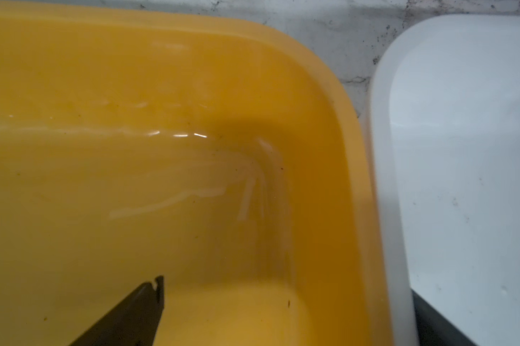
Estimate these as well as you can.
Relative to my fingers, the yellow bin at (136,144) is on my left.
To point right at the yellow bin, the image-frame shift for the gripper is up.
